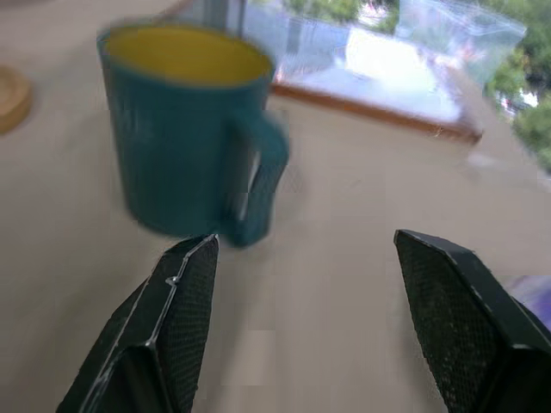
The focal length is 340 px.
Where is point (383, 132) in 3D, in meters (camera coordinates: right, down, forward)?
(0.104, -0.068, 0.313)

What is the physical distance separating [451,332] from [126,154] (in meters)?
0.14

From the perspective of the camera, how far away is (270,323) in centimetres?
14.8

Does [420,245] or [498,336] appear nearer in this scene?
[498,336]

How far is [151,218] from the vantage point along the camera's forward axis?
174 mm

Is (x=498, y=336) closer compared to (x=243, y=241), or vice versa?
(x=498, y=336)

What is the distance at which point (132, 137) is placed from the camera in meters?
0.14

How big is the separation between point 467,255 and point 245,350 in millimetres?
96

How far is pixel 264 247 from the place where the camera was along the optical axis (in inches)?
6.94

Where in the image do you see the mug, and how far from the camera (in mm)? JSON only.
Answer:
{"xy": [194, 129], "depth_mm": 137}

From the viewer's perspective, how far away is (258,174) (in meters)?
0.15

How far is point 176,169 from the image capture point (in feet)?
0.50

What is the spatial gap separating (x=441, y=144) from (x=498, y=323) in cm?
30.0

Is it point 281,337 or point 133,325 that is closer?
point 133,325

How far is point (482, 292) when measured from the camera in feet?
0.21

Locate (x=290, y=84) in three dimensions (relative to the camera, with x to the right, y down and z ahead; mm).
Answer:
(18, -114, 317)

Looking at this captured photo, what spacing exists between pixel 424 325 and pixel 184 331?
2.24 inches

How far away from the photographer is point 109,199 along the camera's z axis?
0.19m
